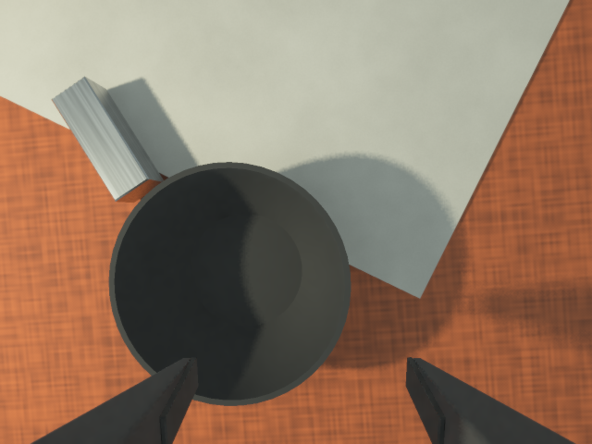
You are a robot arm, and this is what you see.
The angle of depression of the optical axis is 87 degrees.
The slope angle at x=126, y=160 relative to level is 0 degrees.
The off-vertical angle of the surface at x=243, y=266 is 90 degrees.
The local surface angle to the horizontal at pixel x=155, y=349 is 78 degrees.
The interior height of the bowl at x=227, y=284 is 5 cm.
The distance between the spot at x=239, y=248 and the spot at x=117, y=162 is 8 cm.
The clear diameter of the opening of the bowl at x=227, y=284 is 11 cm.
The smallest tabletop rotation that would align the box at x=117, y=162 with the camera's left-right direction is 58 degrees.
